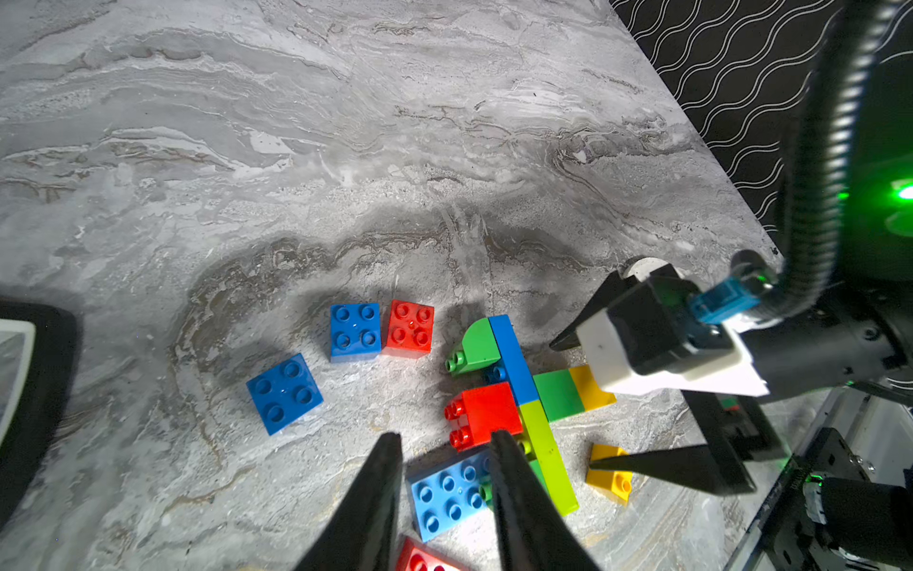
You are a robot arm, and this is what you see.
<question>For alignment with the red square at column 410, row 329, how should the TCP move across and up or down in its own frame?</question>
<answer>left by 27 mm, then down by 47 mm</answer>
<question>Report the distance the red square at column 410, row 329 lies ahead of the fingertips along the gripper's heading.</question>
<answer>120 mm</answer>
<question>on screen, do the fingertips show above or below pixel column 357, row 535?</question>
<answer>above</answer>
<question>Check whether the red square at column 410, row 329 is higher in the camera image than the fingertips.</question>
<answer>yes</answer>
